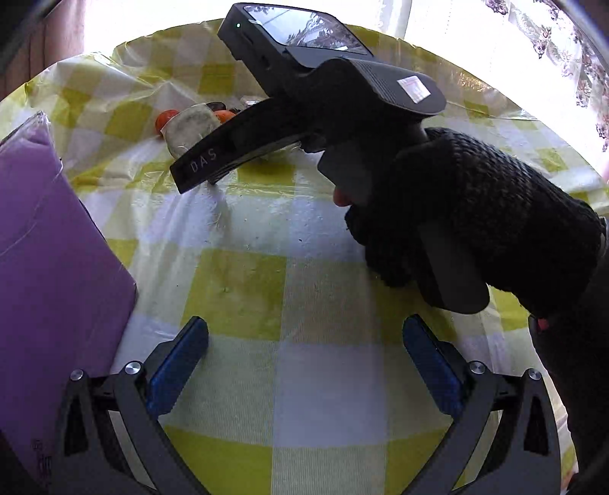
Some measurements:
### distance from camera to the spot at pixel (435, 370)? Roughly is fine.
8 cm

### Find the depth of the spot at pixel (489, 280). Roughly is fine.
8 cm

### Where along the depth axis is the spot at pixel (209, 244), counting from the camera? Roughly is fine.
15 cm

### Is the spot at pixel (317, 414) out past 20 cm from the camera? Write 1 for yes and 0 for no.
0

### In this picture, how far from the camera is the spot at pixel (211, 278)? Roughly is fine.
13 cm

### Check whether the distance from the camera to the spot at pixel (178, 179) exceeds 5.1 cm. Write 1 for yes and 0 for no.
1

